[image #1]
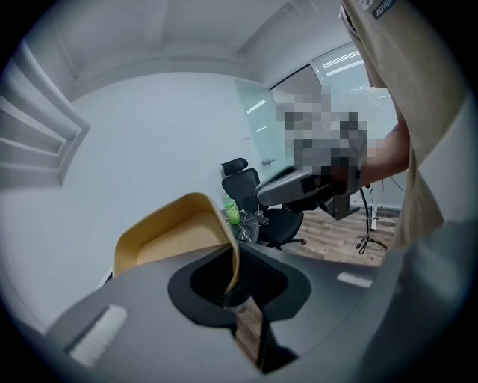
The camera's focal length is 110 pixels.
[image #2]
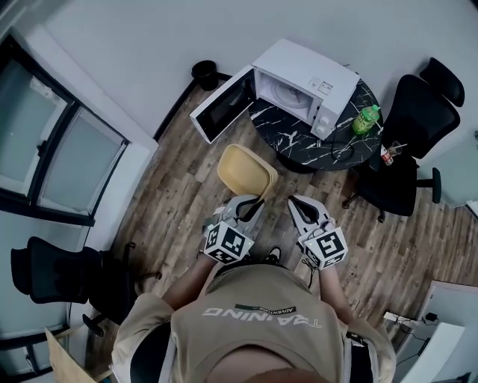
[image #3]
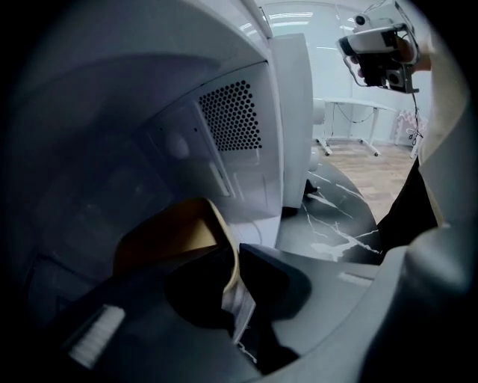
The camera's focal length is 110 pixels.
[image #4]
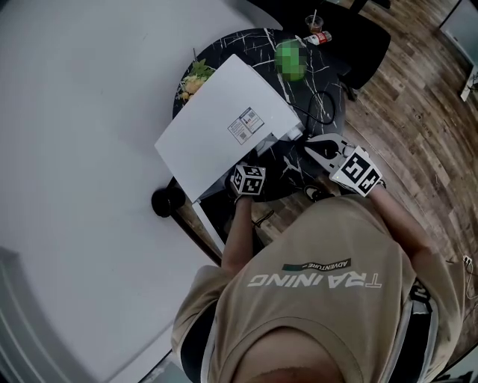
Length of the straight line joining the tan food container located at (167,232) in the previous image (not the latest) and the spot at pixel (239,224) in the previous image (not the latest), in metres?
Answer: Close to 0.11 m.
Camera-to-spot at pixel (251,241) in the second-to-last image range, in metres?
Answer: Depth: 0.14 m.
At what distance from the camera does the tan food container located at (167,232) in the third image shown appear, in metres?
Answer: Its depth is about 0.15 m.
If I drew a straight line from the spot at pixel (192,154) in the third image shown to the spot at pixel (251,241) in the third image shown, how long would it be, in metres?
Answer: 0.14 m or so.
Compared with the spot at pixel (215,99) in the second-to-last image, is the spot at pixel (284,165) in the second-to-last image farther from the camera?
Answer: yes
